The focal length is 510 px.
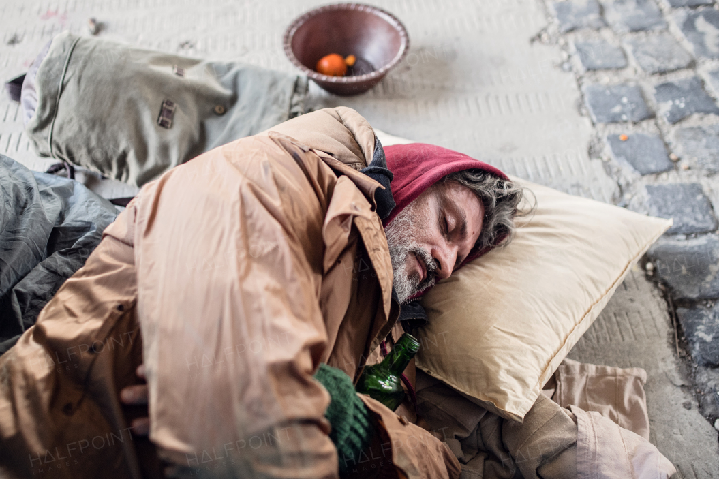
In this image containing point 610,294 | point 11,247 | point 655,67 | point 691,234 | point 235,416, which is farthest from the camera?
point 655,67

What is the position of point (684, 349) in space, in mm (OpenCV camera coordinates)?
(1163, 391, 1883)

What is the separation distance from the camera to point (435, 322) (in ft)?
5.20

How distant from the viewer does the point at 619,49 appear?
262cm

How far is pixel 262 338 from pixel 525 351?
33.0 inches

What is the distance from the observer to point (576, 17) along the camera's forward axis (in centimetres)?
275

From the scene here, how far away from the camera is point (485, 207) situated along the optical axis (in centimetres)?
173

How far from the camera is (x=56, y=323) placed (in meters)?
1.08

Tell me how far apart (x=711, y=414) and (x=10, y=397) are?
2029 mm

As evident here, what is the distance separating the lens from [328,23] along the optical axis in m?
2.52

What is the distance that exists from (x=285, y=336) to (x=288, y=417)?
0.47 ft

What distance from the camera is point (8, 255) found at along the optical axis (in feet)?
4.27

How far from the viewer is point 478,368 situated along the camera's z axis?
1.46m

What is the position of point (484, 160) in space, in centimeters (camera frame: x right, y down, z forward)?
(56, -36, 230)

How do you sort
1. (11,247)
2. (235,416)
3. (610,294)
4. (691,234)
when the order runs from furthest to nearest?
(691,234) → (610,294) → (11,247) → (235,416)

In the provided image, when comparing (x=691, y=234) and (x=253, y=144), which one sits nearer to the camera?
(x=253, y=144)

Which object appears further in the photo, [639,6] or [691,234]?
[639,6]

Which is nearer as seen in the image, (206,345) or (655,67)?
(206,345)

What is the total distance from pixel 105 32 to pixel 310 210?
216 cm

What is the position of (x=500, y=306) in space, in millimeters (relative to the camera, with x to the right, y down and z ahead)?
(422, 199, 1549)

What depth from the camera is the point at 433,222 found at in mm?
1575

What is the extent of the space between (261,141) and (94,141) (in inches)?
37.3

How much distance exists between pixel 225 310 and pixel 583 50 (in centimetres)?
243
